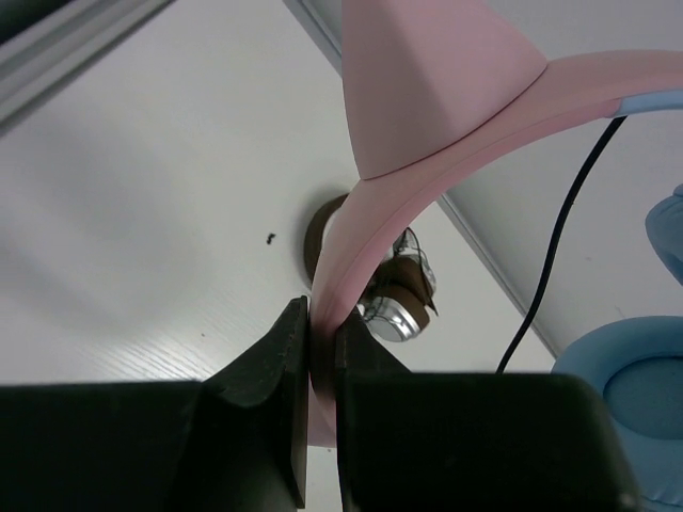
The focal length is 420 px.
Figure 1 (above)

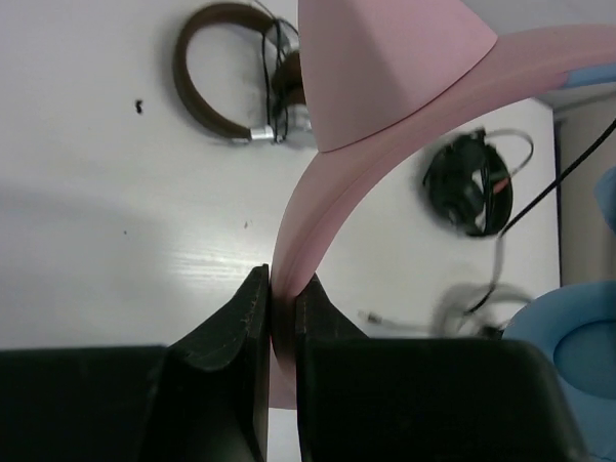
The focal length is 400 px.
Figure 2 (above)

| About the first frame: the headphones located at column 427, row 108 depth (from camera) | 0.09 m |
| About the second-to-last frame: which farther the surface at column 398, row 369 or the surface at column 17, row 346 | the surface at column 17, row 346 |
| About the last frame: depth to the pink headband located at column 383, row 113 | 0.09 m |
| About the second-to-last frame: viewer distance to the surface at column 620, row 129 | 0.51 m |
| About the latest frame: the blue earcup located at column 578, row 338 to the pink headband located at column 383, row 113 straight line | 0.14 m |
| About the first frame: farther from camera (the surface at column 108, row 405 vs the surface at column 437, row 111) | the surface at column 437, row 111 |
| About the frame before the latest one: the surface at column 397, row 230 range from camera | 0.10 m |
